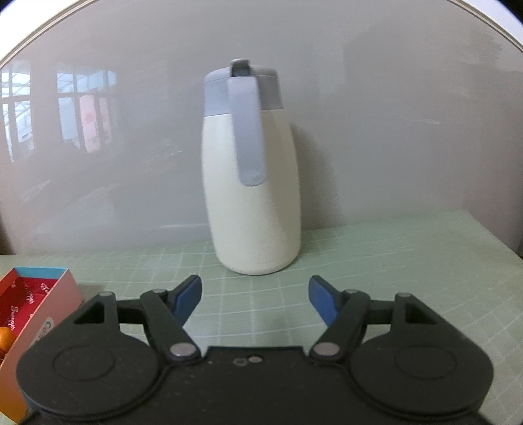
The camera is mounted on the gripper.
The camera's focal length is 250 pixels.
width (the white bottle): 0.117 m.
